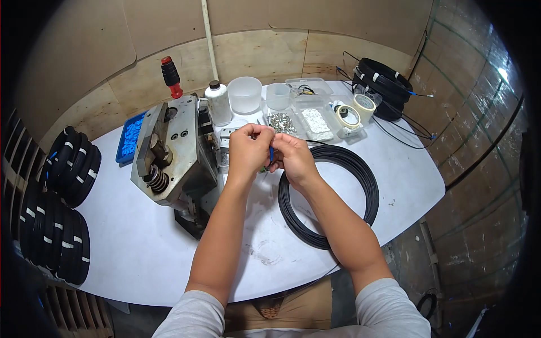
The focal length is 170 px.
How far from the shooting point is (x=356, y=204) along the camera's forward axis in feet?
1.476

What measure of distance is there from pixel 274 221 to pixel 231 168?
0.660 ft

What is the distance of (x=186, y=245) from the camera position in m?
0.380

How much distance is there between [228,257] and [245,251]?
0.105m

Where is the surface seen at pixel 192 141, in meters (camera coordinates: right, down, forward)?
(-0.128, -0.049, 0.269)

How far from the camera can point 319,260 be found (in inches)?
14.43

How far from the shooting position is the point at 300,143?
0.331 m

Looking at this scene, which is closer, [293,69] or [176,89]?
[176,89]

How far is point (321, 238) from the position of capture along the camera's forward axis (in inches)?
14.63

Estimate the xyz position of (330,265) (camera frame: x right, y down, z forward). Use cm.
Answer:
(14.9, 23.2, 35.8)

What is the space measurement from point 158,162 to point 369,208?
503 millimetres

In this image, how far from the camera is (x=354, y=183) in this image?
18.93 inches

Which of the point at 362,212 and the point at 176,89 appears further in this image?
the point at 362,212

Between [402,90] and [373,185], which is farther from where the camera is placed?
[402,90]

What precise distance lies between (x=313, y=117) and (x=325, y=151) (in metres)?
0.169

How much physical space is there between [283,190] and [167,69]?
1.278 ft

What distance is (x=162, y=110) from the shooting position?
0.863 ft

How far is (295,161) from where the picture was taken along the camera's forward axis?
304 millimetres

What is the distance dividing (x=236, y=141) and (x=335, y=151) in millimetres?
314

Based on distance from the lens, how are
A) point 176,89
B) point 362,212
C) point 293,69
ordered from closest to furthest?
point 176,89
point 362,212
point 293,69

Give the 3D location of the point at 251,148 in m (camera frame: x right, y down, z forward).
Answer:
(-0.030, -0.038, 0.289)

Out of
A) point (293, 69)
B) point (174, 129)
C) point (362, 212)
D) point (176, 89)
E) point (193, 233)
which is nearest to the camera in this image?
point (174, 129)

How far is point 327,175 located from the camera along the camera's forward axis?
49.9 centimetres
